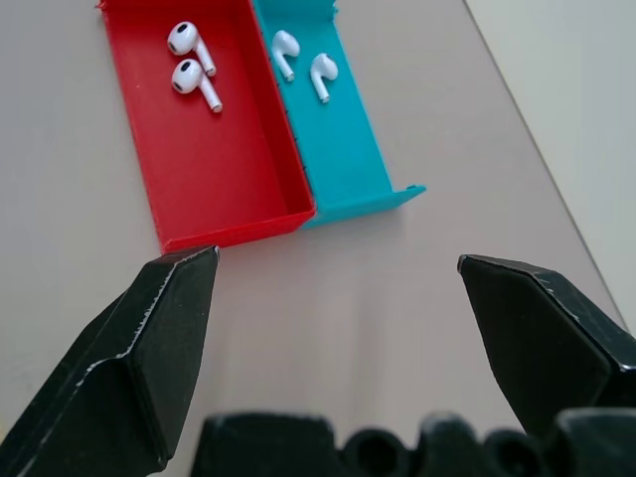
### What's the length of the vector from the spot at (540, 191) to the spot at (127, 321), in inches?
13.3 in

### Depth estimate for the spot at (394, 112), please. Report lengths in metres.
0.278 m

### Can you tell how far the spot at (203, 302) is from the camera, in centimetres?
8.9 cm

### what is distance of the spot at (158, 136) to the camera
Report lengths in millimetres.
205 mm

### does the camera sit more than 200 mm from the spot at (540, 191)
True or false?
true

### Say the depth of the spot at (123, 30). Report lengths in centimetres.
21.4 cm

